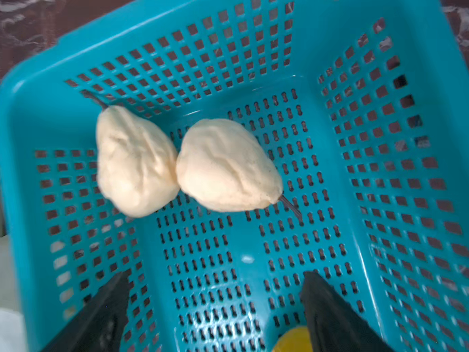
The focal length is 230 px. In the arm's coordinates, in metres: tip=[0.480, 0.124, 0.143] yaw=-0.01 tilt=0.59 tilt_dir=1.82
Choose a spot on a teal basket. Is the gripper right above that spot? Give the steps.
Teal basket: at (306, 29)
Going straight down, the gripper lands at: (238, 224)
Error right in the image ≈ 0.055 m
Error up in the image ≈ 0.142 m
Image right, in the arm's axes = (cos(yaw), sin(yaw)) = (cos(-0.01), sin(-0.01)) = (1.000, -0.010)
Image up, in the arm's axes = (-sin(yaw), cos(yaw)) = (0.010, 1.000)
Move = error right · image right + error up · image up = 0.055 · (1.000, -0.010) + 0.142 · (0.010, 1.000) = (0.056, 0.141) m
Goal = tip + move = (0.480, 0.124) + (0.056, 0.141) = (0.536, 0.265) m
Length of the move = √(0.056² + 0.141²) = 0.152 m
Lined up (within 0.02 m)? 0.152 ≥ 0.02, so no
